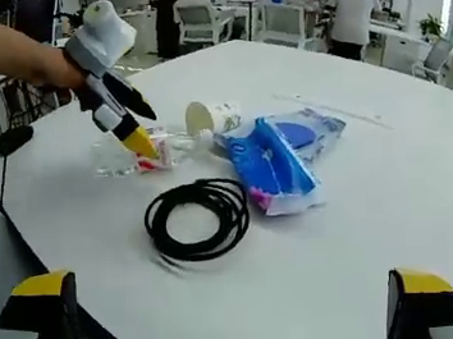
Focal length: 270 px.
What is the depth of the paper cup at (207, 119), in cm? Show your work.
Real span: about 9.1 cm
Endpoints: (186, 119), (241, 119)
Span in the image = 241 - 186 = 55 px
Depth = focal length * real span / span in the image = 270 * 9.1 / 55 = 44.7 cm
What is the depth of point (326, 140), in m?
0.438
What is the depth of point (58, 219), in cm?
29.5
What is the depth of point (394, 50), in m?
2.468
